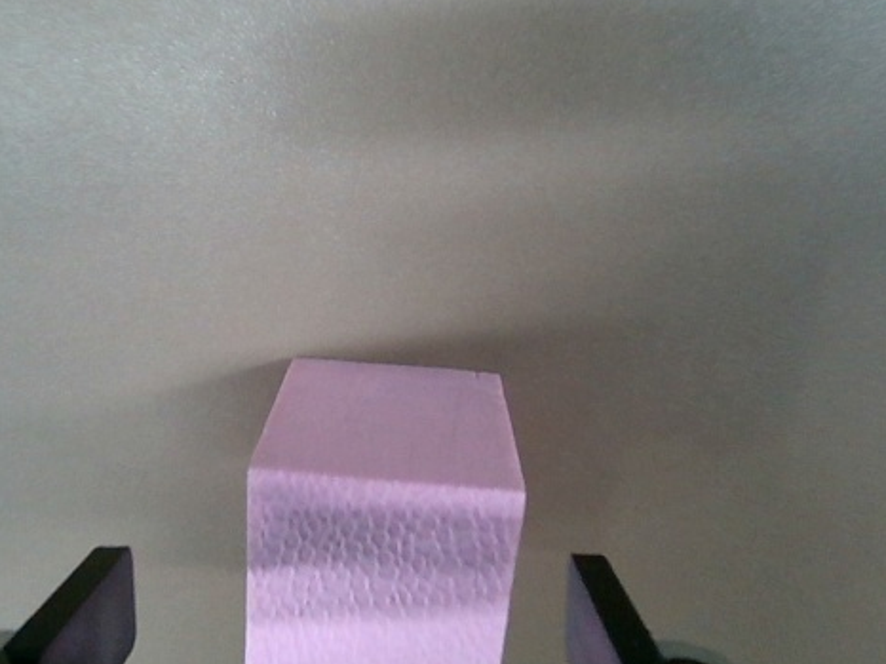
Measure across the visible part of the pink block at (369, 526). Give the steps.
Actual size ≈ 5.8 cm
Endpoints: (250, 514), (518, 542)
Size in the image = √((518 − 250)² + (542 − 514)²) = 269 px
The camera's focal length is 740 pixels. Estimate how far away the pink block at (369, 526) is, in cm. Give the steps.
Depth = focal length × actual size / size in the image = 740 × 5.8 / 269 = 16.0 cm
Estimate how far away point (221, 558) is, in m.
0.235
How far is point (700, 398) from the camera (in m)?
0.214
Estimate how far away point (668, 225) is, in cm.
19.9
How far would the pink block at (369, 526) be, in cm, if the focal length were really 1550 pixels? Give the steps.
Depth = focal length × actual size / size in the image = 1550 × 5.8 / 269 = 33.4 cm
